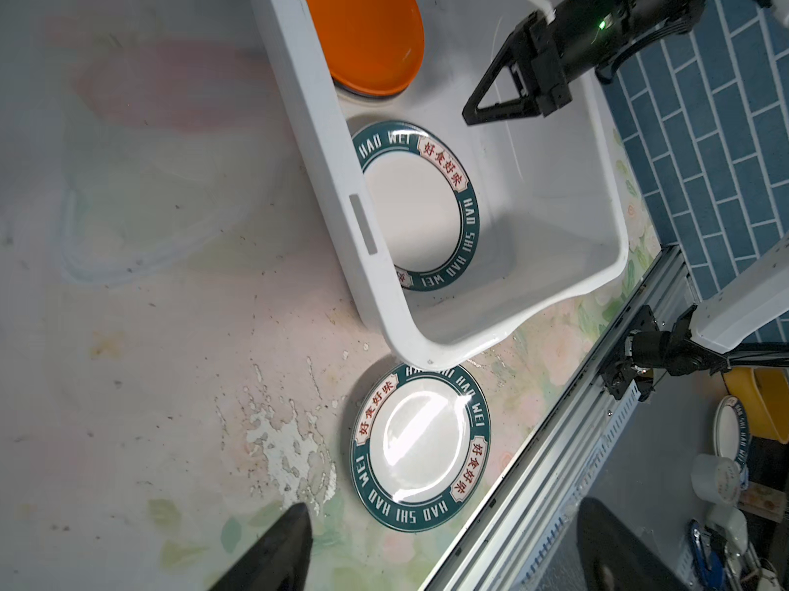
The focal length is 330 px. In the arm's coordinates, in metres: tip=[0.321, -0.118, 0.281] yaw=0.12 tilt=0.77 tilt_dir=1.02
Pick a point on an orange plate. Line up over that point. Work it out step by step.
Orange plate: pixel (368, 31)
Where the gripper would land: (295, 408)
Gap right in the picture ≈ 0.053 m
Gap up in the picture ≈ 0.374 m
Picture right, in the arm's axes = (cos(yaw), sin(yaw)) = (cos(0.12), sin(0.12)) = (0.993, 0.120)
Picture up, in the arm's axes = (-sin(yaw), cos(yaw)) = (-0.120, 0.993)
Move = gap right × picture right + gap up × picture up = 0.053 × (0.993, 0.120) + 0.374 × (-0.120, 0.993) = (0.008, 0.378) m
New position = tip + move = (0.321, -0.118) + (0.008, 0.378) = (0.329, 0.260) m
Length of the move = √(0.008² + 0.378²) = 0.378 m
Lined up to begin with (within 0.02 m)? 0.378 ≥ 0.02, so no
